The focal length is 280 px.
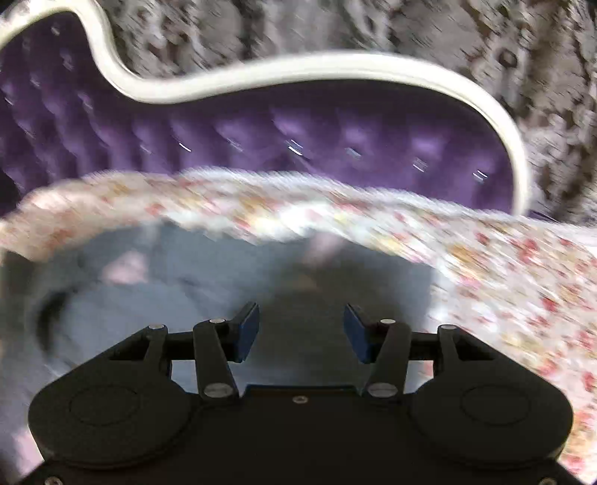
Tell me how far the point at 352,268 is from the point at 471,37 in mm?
367

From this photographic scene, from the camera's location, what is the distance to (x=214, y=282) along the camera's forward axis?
9.00 inches

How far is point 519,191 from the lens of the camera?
342 mm

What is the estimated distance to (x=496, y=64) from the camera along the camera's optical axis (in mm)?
266

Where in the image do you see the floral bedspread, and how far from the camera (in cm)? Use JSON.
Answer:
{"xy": [503, 276], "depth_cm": 23.9}

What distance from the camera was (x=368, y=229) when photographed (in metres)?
0.290

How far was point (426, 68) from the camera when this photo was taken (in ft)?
0.968

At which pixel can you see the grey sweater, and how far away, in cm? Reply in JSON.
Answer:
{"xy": [186, 283], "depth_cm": 22.6}

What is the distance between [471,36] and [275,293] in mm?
422

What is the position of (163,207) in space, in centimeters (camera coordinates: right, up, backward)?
(-17.5, 5.1, -32.2)

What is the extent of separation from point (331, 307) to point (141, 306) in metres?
0.158

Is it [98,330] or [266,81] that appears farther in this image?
[266,81]

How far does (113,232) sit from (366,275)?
287 millimetres

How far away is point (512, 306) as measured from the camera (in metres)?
0.208

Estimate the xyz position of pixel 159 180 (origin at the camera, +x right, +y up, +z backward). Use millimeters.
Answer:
(-229, 108, -400)

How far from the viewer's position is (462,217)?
320mm

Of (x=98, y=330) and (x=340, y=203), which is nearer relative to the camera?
(x=98, y=330)

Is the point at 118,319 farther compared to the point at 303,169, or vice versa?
the point at 303,169

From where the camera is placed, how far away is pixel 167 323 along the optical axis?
19.3 cm
